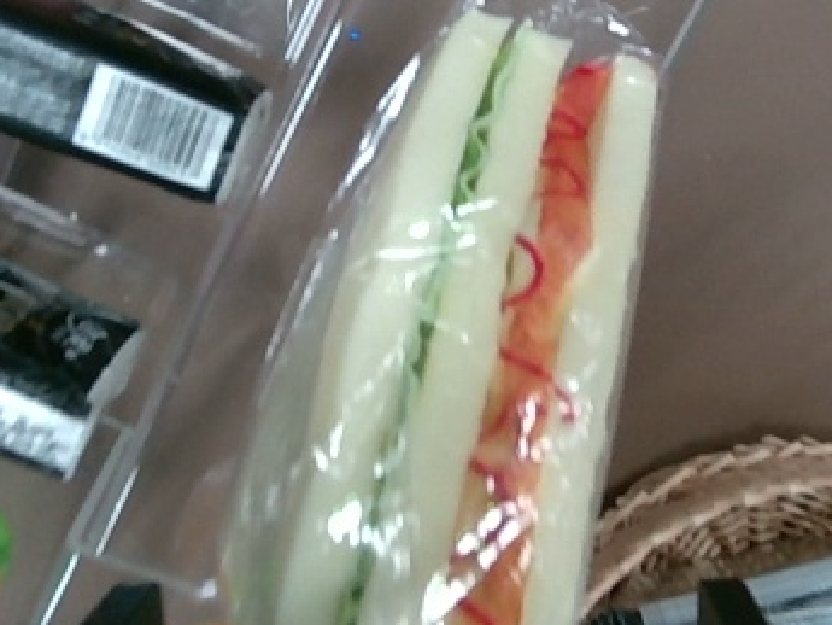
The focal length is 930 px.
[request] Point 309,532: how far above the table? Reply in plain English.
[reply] It's 24.0 centimetres up.
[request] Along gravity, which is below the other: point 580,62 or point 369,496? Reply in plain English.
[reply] Point 580,62 is lower.
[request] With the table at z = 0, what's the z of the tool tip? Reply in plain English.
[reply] The tips are 23.6 centimetres up.
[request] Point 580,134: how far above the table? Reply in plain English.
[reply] It's 17.5 centimetres up.
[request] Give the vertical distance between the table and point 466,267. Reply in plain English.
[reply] Its height is 20.2 centimetres.
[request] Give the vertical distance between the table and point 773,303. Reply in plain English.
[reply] It's 0.0 centimetres up.
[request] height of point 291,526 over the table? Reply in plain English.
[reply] It's 23.8 centimetres up.
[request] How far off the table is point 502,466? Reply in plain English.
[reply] Its height is 22.7 centimetres.
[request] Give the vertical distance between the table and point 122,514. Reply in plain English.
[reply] Its height is 0.0 centimetres.
